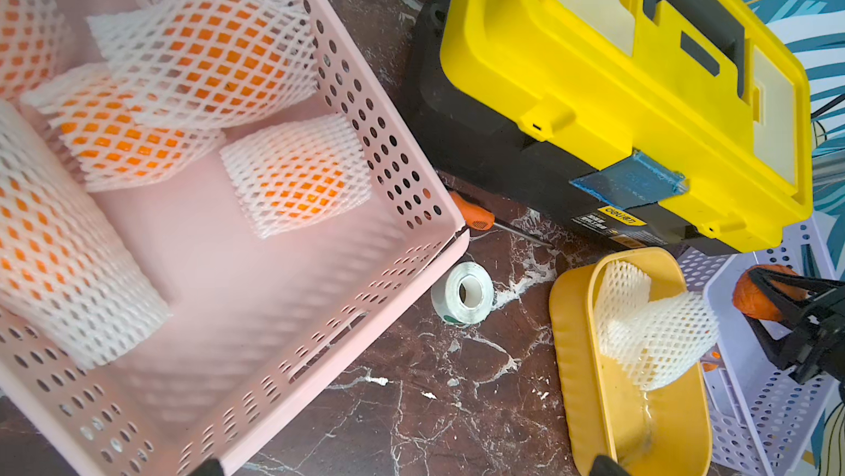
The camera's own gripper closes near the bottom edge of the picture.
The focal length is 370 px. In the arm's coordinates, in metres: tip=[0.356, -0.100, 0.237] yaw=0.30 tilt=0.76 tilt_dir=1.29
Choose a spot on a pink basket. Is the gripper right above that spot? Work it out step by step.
Pink basket: pixel (279, 380)
Going straight down, the gripper lands at: (297, 390)
Error right in the image ≈ -0.005 m
Error up in the image ≈ 0.001 m
Image right, in the arm's axes = (cos(yaw), sin(yaw)) = (cos(0.30), sin(0.30)) = (0.955, 0.296)
Image up, in the arm's axes = (-sin(yaw), cos(yaw)) = (-0.296, 0.955)
Move = error right * image right + error up * image up = -0.005 * (0.955, 0.296) + 0.001 * (-0.296, 0.955) = (-0.005, -0.001) m
Target = tip + move = (0.356, -0.100) + (-0.005, -0.001) = (0.351, -0.101) m
Length of the move = sqrt((-0.005)^2 + (-0.001)^2) = 0.005 m
Lined up (within 0.02 m)? 0.005 < 0.02, so yes
